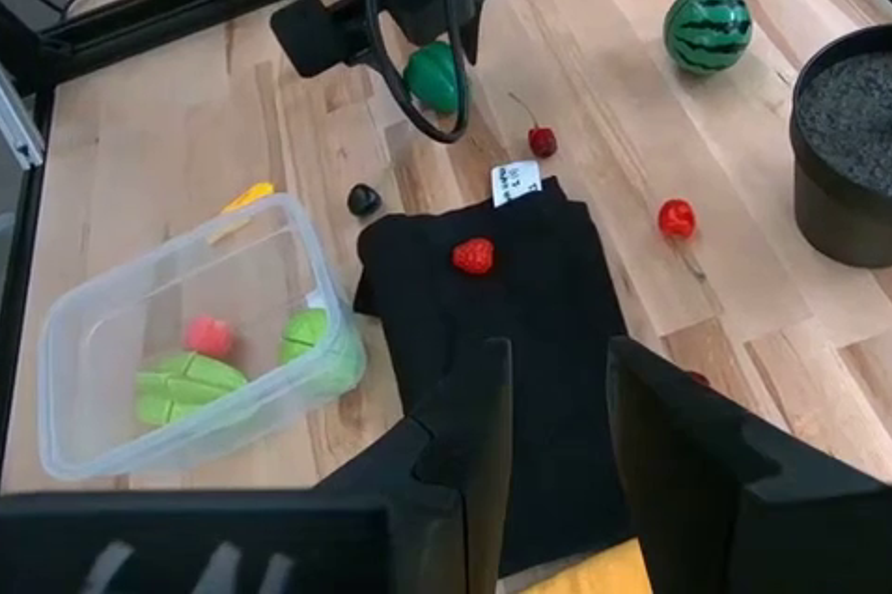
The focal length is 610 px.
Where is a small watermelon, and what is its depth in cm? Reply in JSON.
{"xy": [708, 23], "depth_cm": 42.1}
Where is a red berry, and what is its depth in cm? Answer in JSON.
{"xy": [474, 251], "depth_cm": 40.0}
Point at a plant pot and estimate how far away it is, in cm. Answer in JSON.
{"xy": [868, 228], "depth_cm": 32.1}
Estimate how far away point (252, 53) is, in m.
0.583
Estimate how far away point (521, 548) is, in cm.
31.7
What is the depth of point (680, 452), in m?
0.071
